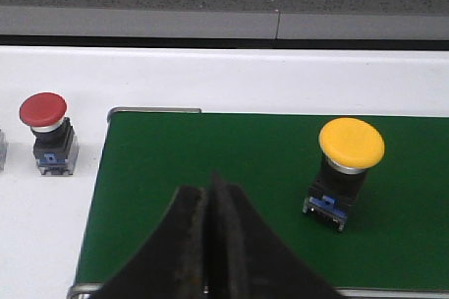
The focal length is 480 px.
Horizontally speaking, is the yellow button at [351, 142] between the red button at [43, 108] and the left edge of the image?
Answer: No
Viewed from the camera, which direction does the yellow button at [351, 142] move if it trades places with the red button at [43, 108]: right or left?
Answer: Left
